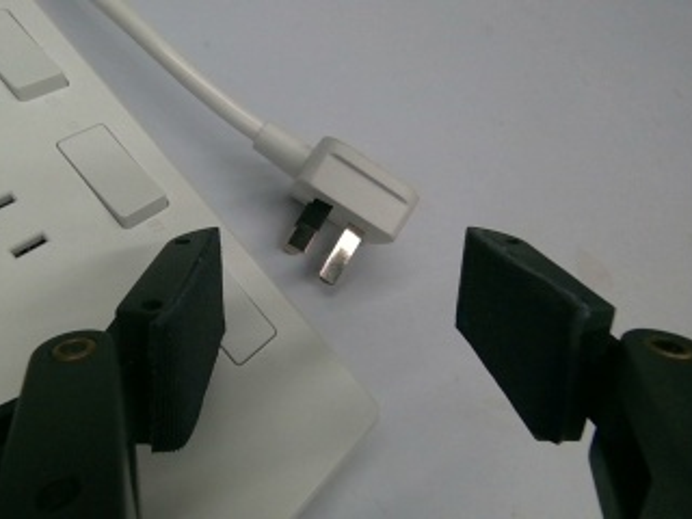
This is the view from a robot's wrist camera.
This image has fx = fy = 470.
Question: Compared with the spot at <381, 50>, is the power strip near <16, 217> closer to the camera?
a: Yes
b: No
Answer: a

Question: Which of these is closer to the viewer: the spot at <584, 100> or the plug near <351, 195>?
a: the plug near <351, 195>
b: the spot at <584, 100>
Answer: a

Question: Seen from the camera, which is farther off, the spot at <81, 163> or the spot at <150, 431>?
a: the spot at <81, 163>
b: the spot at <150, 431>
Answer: a

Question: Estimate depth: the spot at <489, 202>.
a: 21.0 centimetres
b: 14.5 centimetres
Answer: a

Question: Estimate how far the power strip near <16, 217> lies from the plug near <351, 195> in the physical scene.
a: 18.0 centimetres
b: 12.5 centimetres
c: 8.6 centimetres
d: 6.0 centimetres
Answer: c

